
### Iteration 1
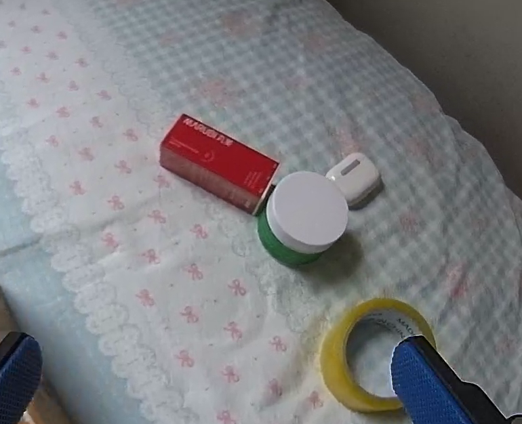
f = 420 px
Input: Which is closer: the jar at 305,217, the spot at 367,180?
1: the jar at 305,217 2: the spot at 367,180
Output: 1: the jar at 305,217
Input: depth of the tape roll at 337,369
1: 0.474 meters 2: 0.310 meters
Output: 2: 0.310 meters
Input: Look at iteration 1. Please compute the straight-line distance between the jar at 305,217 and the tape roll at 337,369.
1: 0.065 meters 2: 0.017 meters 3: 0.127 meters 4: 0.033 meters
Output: 3: 0.127 meters
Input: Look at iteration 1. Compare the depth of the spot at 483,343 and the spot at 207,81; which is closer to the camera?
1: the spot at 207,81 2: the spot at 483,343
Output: 2: the spot at 483,343

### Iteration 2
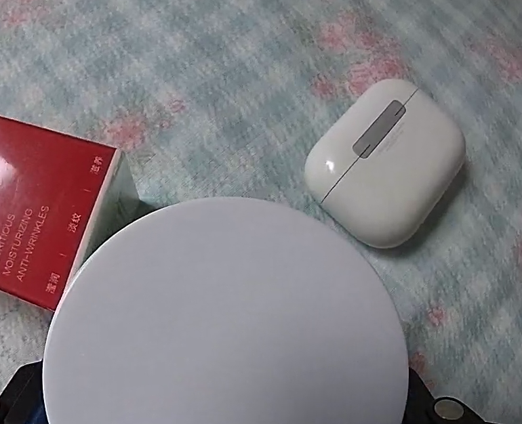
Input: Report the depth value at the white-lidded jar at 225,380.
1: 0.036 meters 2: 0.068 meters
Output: 2: 0.068 meters
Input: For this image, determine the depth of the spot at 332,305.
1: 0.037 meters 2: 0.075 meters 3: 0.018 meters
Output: 2: 0.075 meters
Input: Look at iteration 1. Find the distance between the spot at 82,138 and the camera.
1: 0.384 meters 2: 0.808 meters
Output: 1: 0.384 meters
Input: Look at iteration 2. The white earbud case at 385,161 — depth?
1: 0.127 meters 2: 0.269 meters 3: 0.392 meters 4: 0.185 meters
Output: 1: 0.127 meters
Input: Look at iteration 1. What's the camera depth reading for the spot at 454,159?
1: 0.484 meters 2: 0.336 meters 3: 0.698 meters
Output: 1: 0.484 meters
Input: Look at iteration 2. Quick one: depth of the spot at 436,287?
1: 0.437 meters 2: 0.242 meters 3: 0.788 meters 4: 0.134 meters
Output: 4: 0.134 meters
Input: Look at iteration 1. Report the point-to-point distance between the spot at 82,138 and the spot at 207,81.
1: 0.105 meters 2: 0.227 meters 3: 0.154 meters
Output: 3: 0.154 meters
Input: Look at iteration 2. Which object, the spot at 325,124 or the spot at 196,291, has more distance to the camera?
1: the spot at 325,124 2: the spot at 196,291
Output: 1: the spot at 325,124
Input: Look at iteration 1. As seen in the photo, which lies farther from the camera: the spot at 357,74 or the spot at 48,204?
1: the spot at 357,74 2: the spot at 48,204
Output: 1: the spot at 357,74
